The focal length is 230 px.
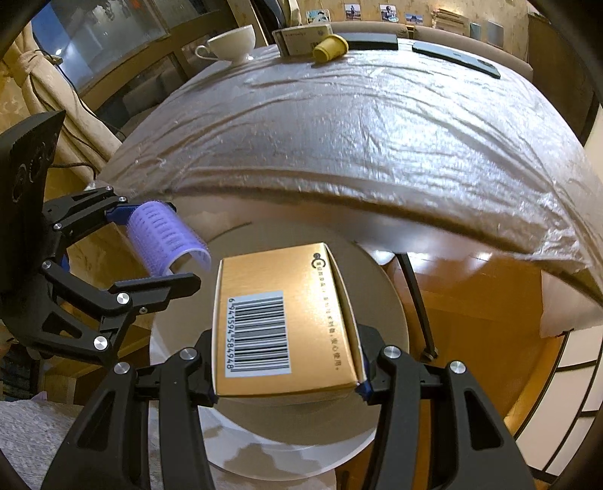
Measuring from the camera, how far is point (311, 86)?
18.9 centimetres

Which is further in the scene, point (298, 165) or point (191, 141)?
point (191, 141)

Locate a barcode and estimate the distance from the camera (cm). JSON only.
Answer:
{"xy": [283, 320], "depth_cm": 8.4}

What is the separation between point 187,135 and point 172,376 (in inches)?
9.03

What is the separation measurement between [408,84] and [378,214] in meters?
0.17

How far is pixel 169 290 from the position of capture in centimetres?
9.3

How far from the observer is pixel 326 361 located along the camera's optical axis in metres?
0.07

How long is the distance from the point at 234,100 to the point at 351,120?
0.15 metres

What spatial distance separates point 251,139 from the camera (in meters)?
0.17

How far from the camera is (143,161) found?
212 millimetres

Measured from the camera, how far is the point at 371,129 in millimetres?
138

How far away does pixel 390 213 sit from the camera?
11.2 centimetres

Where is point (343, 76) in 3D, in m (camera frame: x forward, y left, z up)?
(0.188, -0.056, 0.189)

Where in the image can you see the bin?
(384, 302)

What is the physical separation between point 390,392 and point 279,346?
0.04m

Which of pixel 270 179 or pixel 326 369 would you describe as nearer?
pixel 326 369

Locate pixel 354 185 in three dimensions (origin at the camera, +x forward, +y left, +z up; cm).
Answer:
(12.1, -3.5, 3.9)

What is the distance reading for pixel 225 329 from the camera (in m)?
0.08

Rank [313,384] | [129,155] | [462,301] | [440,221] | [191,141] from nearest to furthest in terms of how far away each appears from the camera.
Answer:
1. [313,384]
2. [440,221]
3. [191,141]
4. [129,155]
5. [462,301]
